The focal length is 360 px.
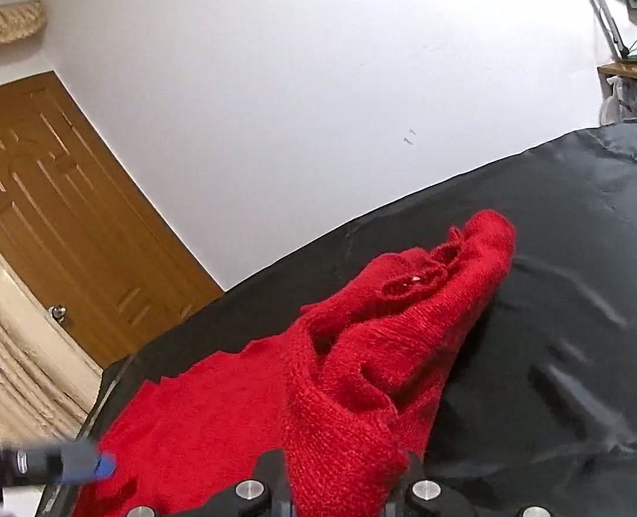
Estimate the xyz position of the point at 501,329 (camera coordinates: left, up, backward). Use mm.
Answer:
(-115, -41, -204)

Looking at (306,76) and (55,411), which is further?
(306,76)

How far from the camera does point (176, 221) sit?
200.3 cm

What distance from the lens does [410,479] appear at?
0.082 meters

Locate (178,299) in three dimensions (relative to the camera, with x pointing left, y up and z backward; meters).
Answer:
(0.748, -0.195, -1.817)

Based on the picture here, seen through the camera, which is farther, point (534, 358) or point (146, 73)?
point (146, 73)

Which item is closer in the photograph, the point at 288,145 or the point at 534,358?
the point at 534,358

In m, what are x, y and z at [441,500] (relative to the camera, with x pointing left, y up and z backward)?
(-0.030, -0.058, -0.070)

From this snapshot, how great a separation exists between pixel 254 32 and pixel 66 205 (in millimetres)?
1156

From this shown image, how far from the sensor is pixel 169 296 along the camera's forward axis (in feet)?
5.831

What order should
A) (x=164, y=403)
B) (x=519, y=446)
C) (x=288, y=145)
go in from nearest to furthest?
(x=519, y=446)
(x=164, y=403)
(x=288, y=145)

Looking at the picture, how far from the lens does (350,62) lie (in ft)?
4.589

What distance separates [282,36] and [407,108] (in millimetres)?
639

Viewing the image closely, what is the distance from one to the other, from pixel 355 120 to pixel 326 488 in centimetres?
160.5

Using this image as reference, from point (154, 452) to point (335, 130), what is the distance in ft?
4.969

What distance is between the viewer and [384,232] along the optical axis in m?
0.430

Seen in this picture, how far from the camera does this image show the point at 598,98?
1.134 metres

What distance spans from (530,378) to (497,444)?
0.042 m

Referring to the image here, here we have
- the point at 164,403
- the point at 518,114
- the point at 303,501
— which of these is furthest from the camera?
the point at 518,114

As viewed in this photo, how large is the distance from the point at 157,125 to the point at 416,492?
6.672 ft

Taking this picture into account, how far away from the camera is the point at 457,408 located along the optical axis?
0.176 meters

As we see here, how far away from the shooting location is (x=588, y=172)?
0.279 m

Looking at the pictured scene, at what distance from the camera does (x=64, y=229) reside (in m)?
1.360
